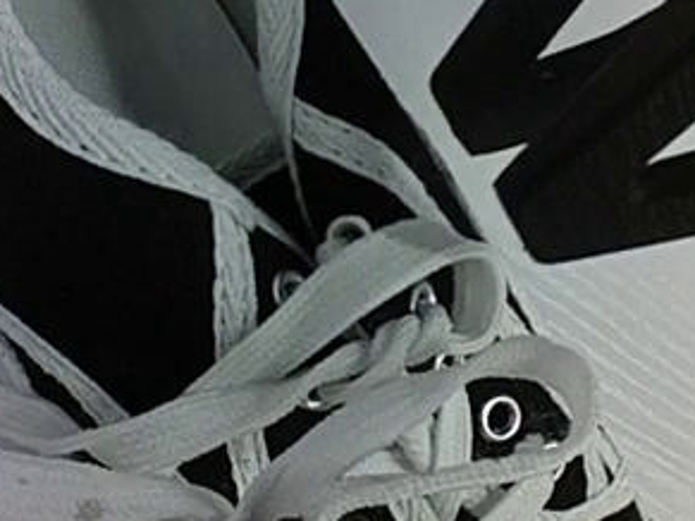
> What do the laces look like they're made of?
They look like woven fabric.
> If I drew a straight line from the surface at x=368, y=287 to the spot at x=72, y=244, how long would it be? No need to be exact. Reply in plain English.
In the real scene, the surface at x=368, y=287 and the spot at x=72, y=244 are separated by 40 mm, point to point.
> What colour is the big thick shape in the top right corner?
It's black.
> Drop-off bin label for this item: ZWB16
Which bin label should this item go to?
ZWB16
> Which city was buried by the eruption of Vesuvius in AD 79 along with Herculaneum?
Pompeii
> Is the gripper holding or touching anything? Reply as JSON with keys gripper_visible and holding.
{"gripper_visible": false, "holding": null}
